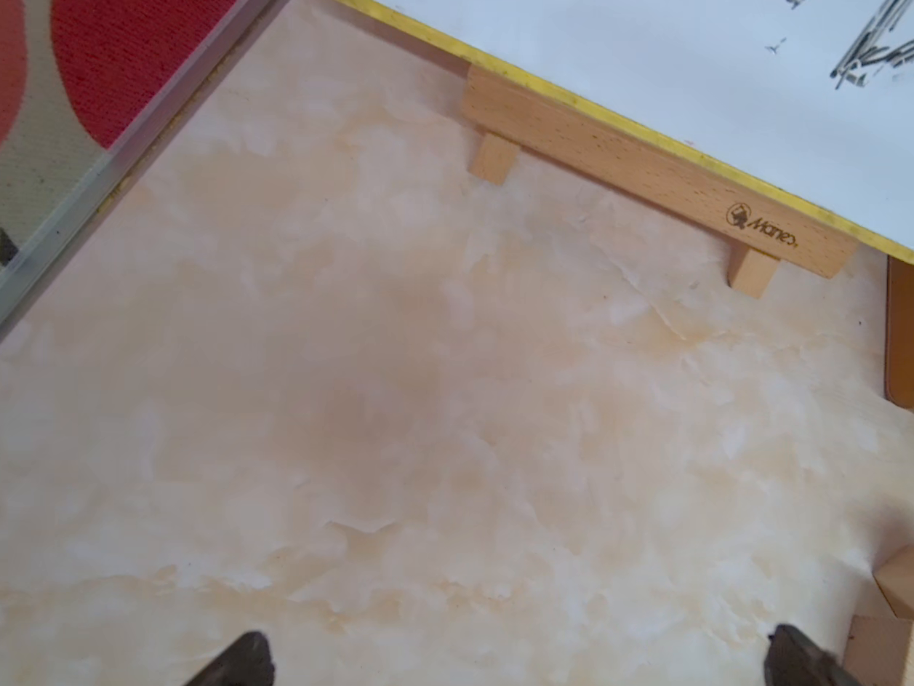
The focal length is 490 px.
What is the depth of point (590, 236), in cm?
27.0
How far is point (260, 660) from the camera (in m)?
0.093
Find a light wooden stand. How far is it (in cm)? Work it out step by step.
Position in the image: (522, 118)
Edges: (464, 115), (825, 277)
Apparent span = √((825 - 464)² + (277 - 115)²) = 396 px
Real span ≈ 18.5 cm
Depth = focal length × real span / apparent span = 490 × 18.5 / 396 = 22.9 cm
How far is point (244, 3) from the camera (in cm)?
33.5
